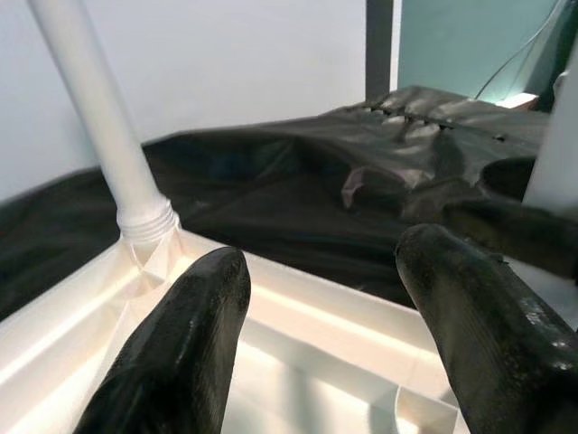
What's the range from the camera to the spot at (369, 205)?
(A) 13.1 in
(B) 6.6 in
A
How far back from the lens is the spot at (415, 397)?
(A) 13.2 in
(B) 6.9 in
B
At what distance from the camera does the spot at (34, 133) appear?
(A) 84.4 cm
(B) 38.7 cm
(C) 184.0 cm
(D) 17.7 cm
B
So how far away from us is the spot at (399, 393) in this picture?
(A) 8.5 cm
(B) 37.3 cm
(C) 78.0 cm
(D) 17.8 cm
D
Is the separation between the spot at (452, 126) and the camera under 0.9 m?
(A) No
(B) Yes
B
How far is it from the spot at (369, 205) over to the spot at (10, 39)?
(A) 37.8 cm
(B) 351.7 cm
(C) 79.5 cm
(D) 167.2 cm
A
